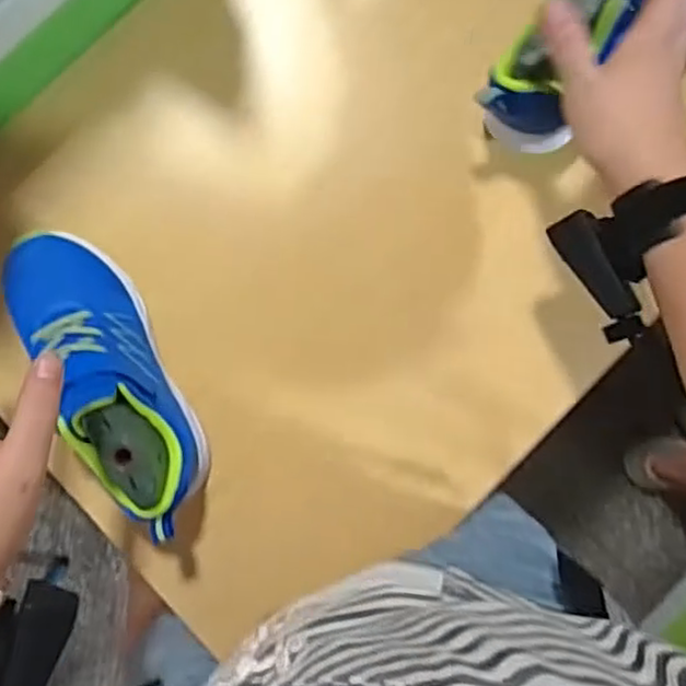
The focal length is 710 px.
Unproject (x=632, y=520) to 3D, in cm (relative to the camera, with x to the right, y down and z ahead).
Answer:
(50.2, 29.3, 143.0)

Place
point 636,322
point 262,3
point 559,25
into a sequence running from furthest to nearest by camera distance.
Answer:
point 262,3, point 636,322, point 559,25

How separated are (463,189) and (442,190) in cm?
1.6

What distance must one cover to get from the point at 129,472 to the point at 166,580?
128 mm

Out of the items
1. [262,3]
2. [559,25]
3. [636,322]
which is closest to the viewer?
[559,25]

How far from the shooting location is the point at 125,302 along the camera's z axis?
52.7 centimetres

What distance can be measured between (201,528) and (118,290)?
0.193 m

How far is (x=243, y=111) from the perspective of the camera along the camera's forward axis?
560mm

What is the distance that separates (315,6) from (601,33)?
0.732ft

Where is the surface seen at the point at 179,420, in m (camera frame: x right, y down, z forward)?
(-0.120, 0.052, 0.523)

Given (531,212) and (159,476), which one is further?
(531,212)

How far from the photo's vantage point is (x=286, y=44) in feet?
1.826

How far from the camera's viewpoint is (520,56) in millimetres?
479

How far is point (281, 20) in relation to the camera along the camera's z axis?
551mm

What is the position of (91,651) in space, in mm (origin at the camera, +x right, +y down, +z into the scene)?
(-456, 531, 1352)

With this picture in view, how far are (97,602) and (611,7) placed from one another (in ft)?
4.205

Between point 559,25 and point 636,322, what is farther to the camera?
point 636,322

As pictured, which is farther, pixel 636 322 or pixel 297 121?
pixel 297 121

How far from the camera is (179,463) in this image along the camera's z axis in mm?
502

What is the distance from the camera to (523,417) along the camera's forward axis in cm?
59.6

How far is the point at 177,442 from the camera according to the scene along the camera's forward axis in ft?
1.659

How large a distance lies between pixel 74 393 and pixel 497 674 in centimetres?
30.4

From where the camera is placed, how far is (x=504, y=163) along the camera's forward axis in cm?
57.4
